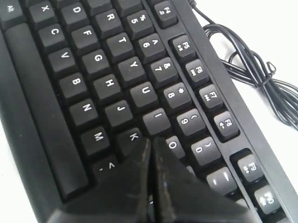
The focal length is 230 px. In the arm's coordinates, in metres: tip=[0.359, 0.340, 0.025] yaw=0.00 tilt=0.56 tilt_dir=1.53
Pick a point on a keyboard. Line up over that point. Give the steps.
Keyboard: pixel (84, 69)
Where the gripper would land: (150, 164)
Error right in the picture ≈ -0.043 m
Error up in the picture ≈ 0.057 m
Picture right, in the arm's axes = (cos(yaw), sin(yaw)) = (cos(0.00), sin(0.00)) = (1.000, 0.000)
Picture up, in the arm's axes = (-sin(yaw), cos(yaw)) = (0.000, 1.000)
Move = error right × picture right + error up × picture up = -0.043 × (1.000, 0.000) + 0.057 × (0.000, 1.000) = (-0.043, 0.057) m
New position = tip + move = (0.359, 0.340) + (-0.043, 0.057) = (0.316, 0.397) m
Distance to move = √((-0.043)² + 0.057²) = 0.071 m
Lined up to begin with (within 0.02 m)? 0.071 ≥ 0.02, so no
